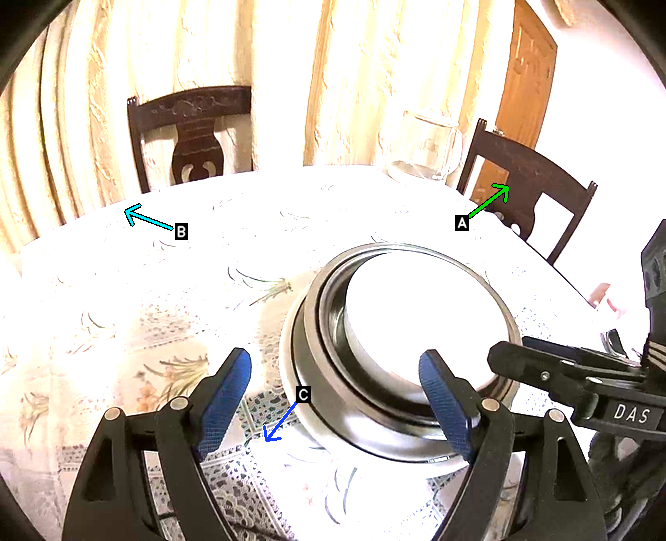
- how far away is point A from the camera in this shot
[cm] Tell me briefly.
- It's roughly 57.5 centimetres from the lens.
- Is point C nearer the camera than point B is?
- yes
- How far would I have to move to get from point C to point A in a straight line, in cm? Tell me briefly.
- I get 78.6 centimetres.
